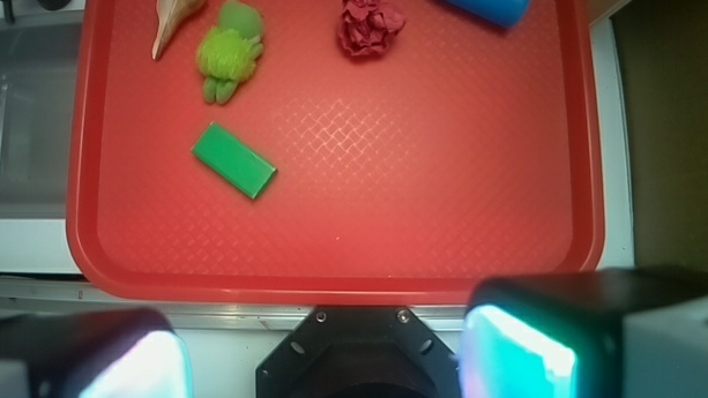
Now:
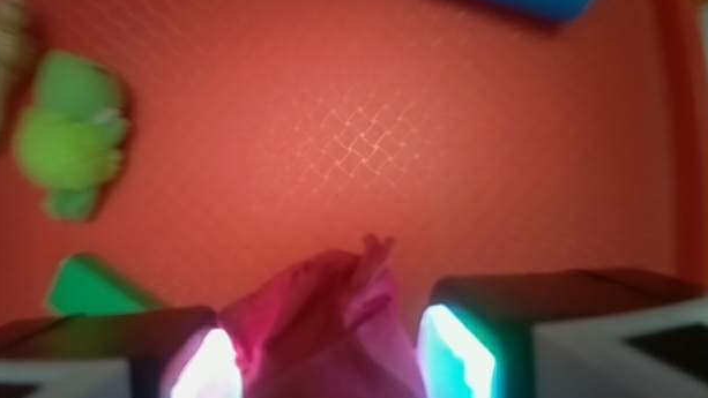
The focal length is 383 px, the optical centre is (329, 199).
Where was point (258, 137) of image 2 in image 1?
[338, 68]
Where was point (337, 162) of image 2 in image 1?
[383, 86]
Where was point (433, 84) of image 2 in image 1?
[438, 52]
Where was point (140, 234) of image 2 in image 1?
[258, 116]
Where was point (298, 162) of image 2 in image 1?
[360, 84]
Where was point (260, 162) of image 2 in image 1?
[338, 81]
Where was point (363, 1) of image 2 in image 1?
[404, 4]
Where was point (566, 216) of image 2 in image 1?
[504, 129]
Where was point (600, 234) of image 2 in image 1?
[522, 141]
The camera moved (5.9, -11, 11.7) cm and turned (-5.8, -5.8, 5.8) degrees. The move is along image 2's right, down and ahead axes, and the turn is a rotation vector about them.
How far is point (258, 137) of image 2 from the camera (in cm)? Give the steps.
In image 1: (338, 68)
Lens distortion: small
Corrected for the turn = (338, 68) rotated by (5.8, 5.8, -5.8) degrees = (362, 20)
Parallax in y = 20 − 137 = -117 px
Pixels from centre = 20 − 199 = -179 px
Depth = (focal length × move down − pixels from centre × move ahead) ÷ parallax = (383 × (-11) − (-179) × 11.7) ÷ (-117) = (-4213 − (-2094.3)) ÷ (-117) = -2118.7 ÷ (-117) = 18.1 cm
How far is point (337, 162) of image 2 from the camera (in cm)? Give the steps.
In image 1: (383, 86)
Lens distortion: small
Corrected for the turn = (383, 86) rotated by (5.8, 5.8, -5.8) degrees = (412, 33)
Parallax in y = 33 − 162 = -129 px
Pixels from centre = 33 − 199 = -166 px
Depth = (focal length × move down − pixels from centre × move ahead) ÷ parallax = (383 × (-11) − (-166) × 11.7) ÷ (-129) = (-4213 − (-1942.2)) ÷ (-129) = -2270.8 ÷ (-129) = 17.6 cm
